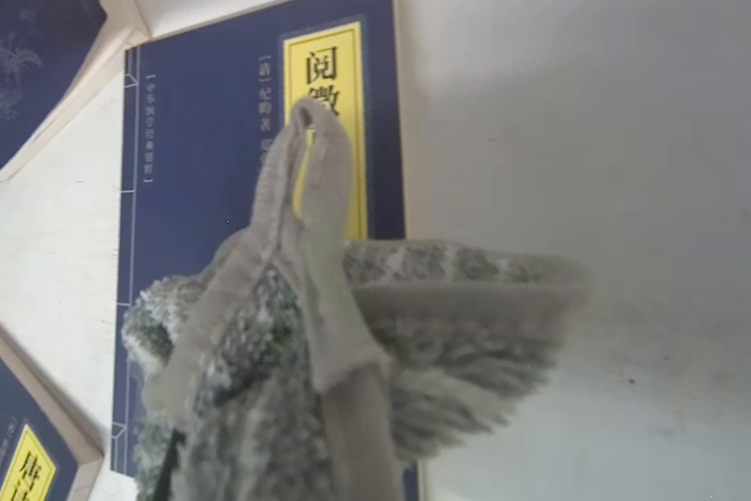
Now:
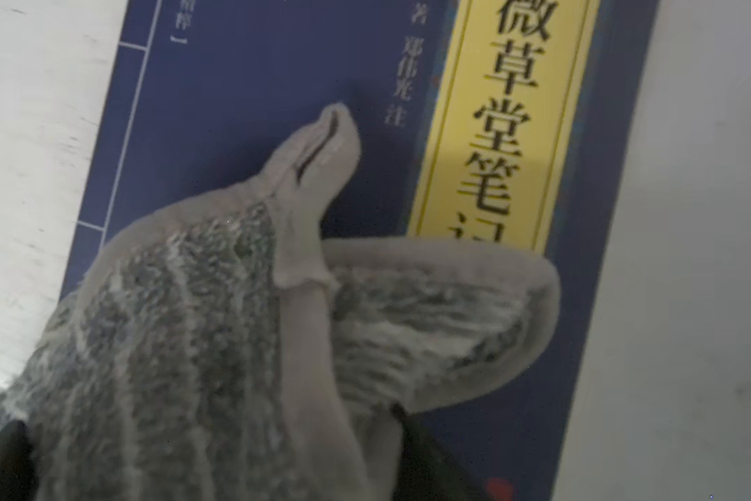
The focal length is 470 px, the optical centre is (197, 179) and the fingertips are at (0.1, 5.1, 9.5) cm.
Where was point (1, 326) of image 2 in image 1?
[94, 375]
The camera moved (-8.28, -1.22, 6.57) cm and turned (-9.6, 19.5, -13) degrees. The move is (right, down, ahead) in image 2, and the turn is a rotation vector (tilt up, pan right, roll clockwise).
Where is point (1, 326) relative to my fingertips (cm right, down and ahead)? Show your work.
In image 1: (94, 375)
Lens distortion: small
With the camera's turn undone = (94, 375) rotated by (9.6, -19.5, 13) degrees = (-123, 261)
Disparity in x = -123 − 1 = -124 px
Pixels from centre = -123 − 197 = -320 px
Depth = (focal length × move right − pixels from centre × move ahead) ÷ disparity = (470 × (-8.28) − (-320) × 6.57) ÷ (-124) = (-3891.6 − (-2102.4)) ÷ (-124) = -1789.2 ÷ (-124) = 14.4 cm
Right of the camera ≈ -6.0 cm
Down from the camera ≈ 4.2 cm
From the fingertips = (right, down, depth) − fingertips = (-6.0, 4.2, 14.4) − (0.1, 5.1, 9.5) = (-6.1, -0.9, 4.9) cm
Is that point where the fingertips would close? no
